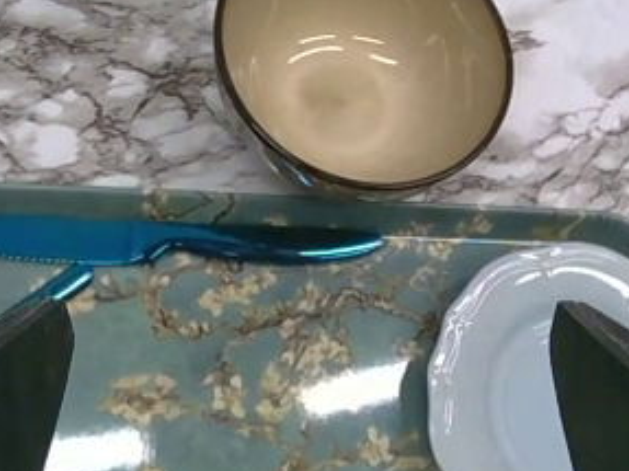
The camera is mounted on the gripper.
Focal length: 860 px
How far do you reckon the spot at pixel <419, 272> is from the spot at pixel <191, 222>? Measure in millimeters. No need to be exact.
~106 mm.
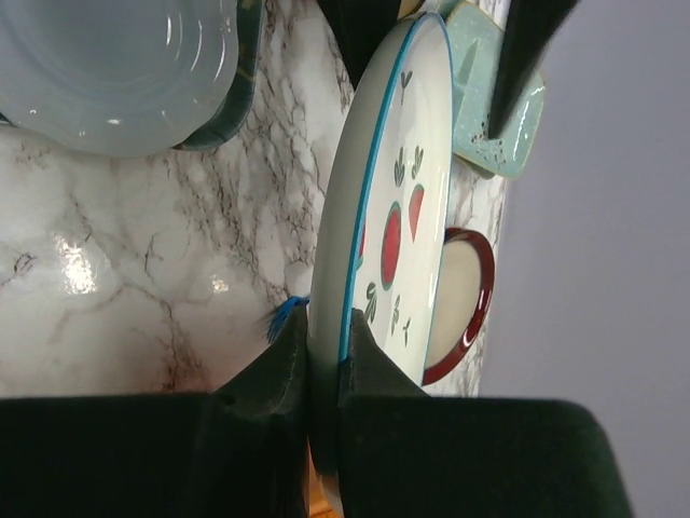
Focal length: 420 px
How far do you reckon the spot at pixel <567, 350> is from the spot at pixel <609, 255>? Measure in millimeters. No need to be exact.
~162 mm.
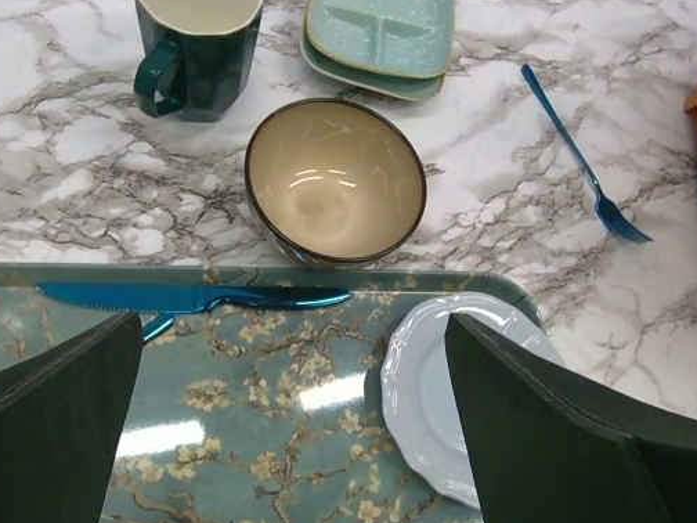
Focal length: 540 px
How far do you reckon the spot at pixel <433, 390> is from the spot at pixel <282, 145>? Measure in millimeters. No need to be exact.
~206 mm.
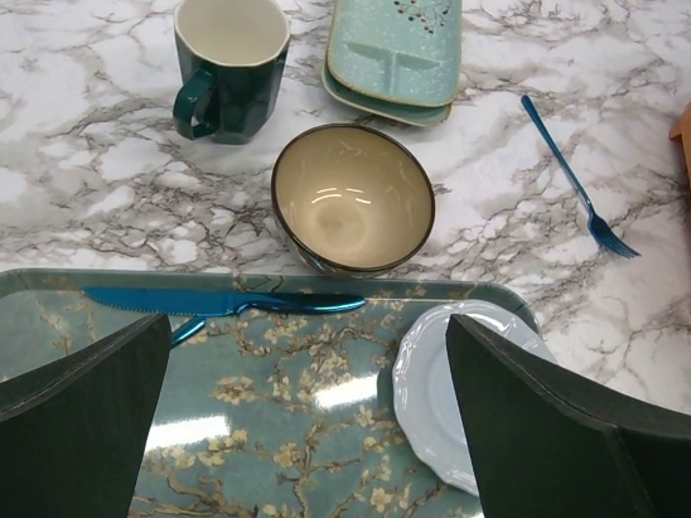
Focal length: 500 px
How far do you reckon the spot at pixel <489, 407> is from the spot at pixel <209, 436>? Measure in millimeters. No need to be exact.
~277 mm.
